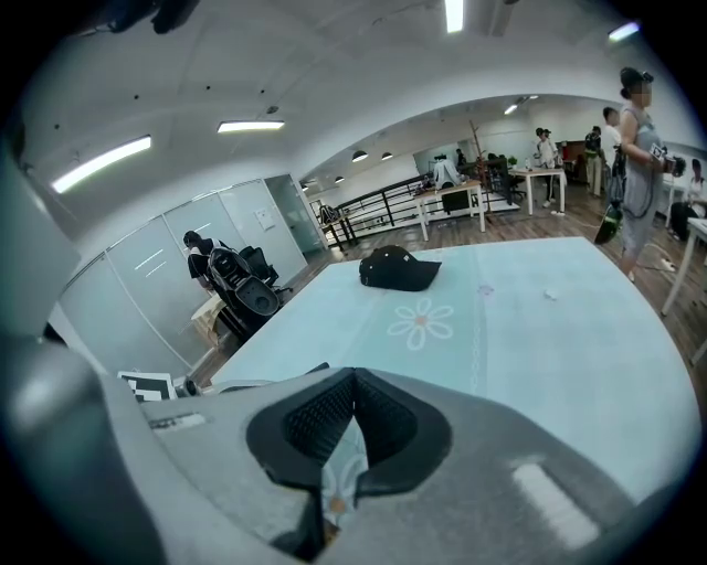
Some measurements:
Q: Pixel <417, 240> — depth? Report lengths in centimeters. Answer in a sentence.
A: The estimated depth of pixel <417, 240> from the camera is 269 cm.
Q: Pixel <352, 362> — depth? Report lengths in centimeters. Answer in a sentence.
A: Pixel <352, 362> is at a depth of 35 cm.
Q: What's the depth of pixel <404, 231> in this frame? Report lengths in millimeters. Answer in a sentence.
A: The estimated depth of pixel <404, 231> from the camera is 3329 mm.
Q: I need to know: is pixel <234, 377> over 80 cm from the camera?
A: no
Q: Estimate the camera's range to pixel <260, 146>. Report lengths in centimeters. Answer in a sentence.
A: Relative to the camera, pixel <260, 146> sits at a depth of 277 cm.
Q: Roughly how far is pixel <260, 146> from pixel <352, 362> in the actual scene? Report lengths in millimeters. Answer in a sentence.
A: The segment joining pixel <260, 146> and pixel <352, 362> has a length of 4611 mm.
